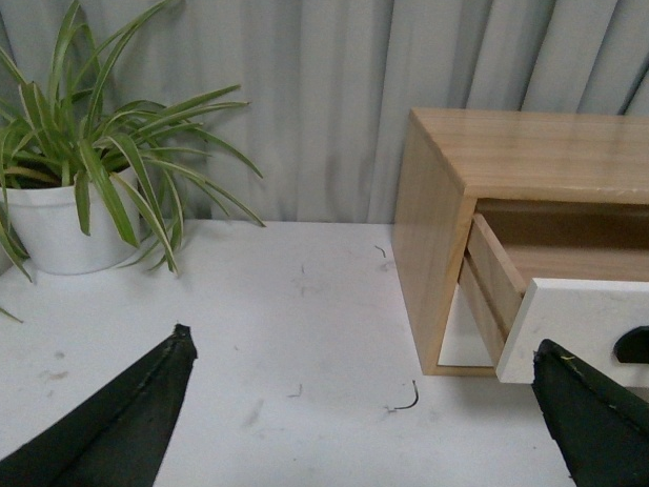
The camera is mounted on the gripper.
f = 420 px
So how far away from us is the potted spider plant at pixel (57, 214) in this picture? Round it.
It's about 49 centimeters away.
Say the depth of the surface at (524, 300). Round it.
It's about 24 centimeters away.
Which of these is closer to the viewer: the surface at (266, 437) or the surface at (185, 38)?
The surface at (266, 437) is nearer the lens.
the camera and the surface at (645, 195) more than 60 centimeters apart?
no
Which is more close to camera, the surface at (386, 459) or the surface at (337, 87)?
The nearer one is the surface at (386, 459).
Give me the direct distance from the surface at (266, 437) to the potted spider plant at pixel (57, 214). Round it.
Looks like 35 centimeters.
What is the distance between the camera and the surface at (587, 368)? Round it.
Close to 9 centimeters.
